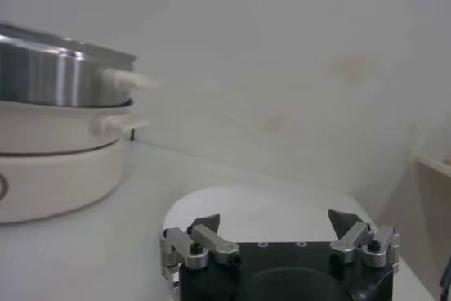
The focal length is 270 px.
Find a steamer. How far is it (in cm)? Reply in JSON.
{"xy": [57, 131], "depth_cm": 31.1}
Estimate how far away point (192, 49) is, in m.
0.669
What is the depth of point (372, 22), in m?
0.650
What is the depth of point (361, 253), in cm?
15.4
